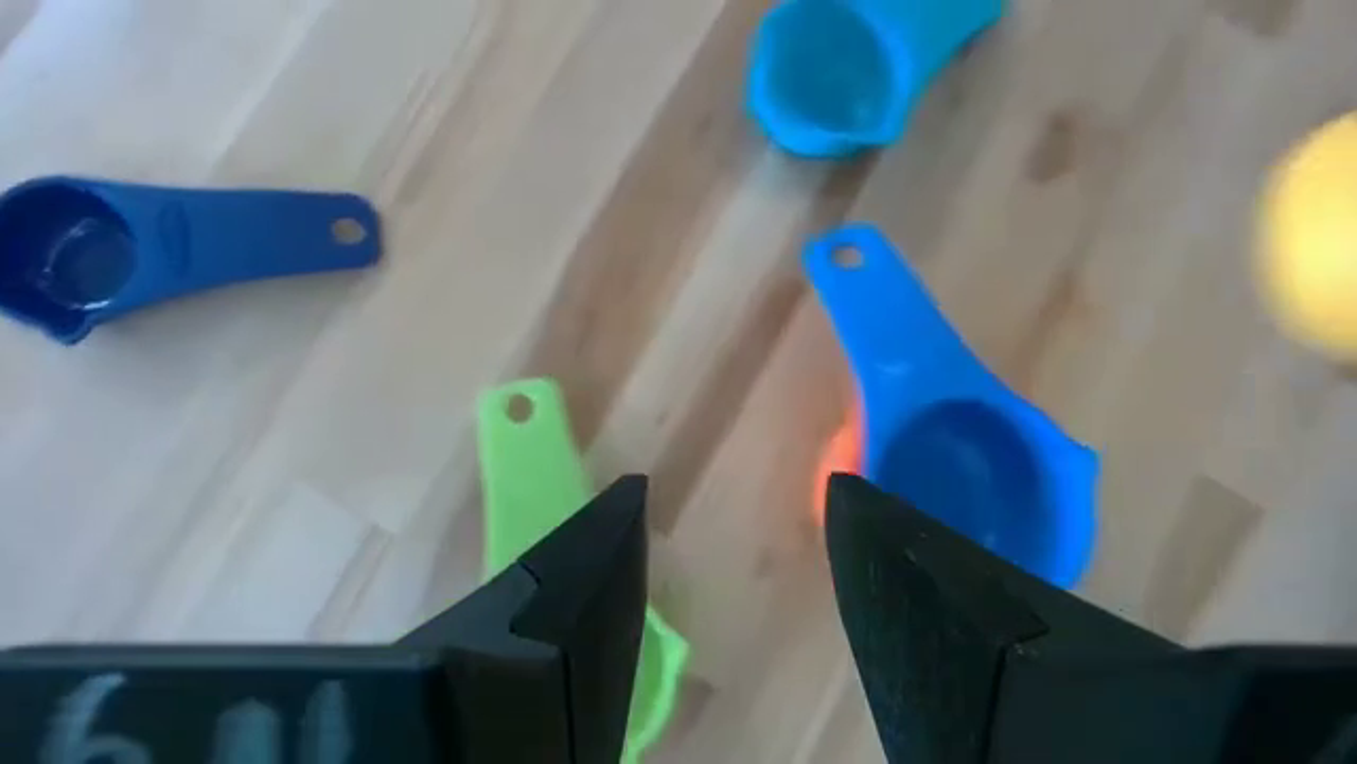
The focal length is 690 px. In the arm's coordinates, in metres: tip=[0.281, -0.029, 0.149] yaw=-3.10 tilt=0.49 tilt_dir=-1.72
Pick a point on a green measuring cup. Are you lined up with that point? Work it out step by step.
Green measuring cup: at (535, 478)
Spot straight below the gripper: (672, 492)
Error right in the image ≈ -0.049 m
Error up in the image ≈ 0.006 m
Image right, in the arm's axes = (cos(yaw), sin(yaw)) = (cos(-3.10), sin(-3.10)) = (-0.999, -0.042)
Image up, in the arm's axes = (-sin(yaw), cos(yaw)) = (0.042, -0.999)
Move = error right × image right + error up × image up = -0.049 × (-0.999, -0.042) + 0.006 × (0.042, -0.999) = (0.049, -0.004) m
Target = tip + move = (0.281, -0.029) + (0.049, -0.004) = (0.330, -0.033) m
Distance to move = √(0.049² + (-0.004)²) = 0.049 m
Lined up (within 0.02 m)? 0.049 ≥ 0.02, so no
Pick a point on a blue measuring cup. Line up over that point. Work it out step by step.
Blue measuring cup: at (967, 453)
Spot straight below the gripper: (672, 492)
Error right in the image ≈ 0.105 m
Error up in the image ≈ 0.014 m
Image right, in the arm's axes = (cos(yaw), sin(yaw)) = (cos(-3.10), sin(-3.10)) = (-0.999, -0.042)
Image up, in the arm's axes = (-sin(yaw), cos(yaw)) = (0.042, -0.999)
Move = error right × image right + error up × image up = 0.105 × (-0.999, -0.042) + 0.014 × (0.042, -0.999) = (-0.104, -0.018) m
Target = tip + move = (0.281, -0.029) + (-0.104, -0.018) = (0.177, -0.047) m
Distance to move = √((-0.104)² + (-0.018)²) = 0.106 m
Lined up already (within 0.02 m)? 0.106 ≥ 0.02, so no
